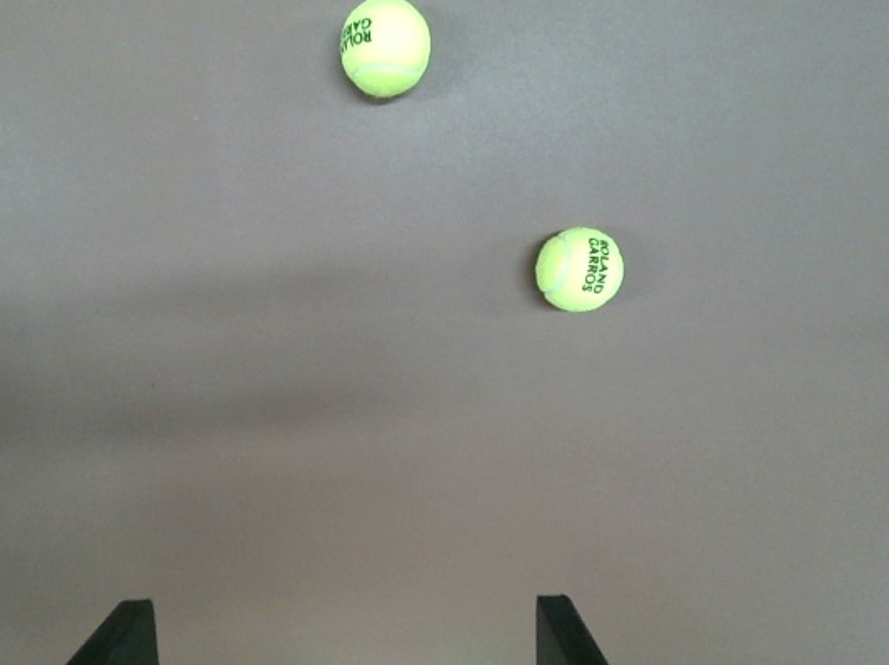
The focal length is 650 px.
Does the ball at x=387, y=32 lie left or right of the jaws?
right
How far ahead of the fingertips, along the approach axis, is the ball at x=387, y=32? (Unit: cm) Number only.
32.3
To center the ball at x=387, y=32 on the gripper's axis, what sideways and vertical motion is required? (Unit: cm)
1.3 right, then 26.5 up
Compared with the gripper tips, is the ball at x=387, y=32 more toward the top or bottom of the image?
top
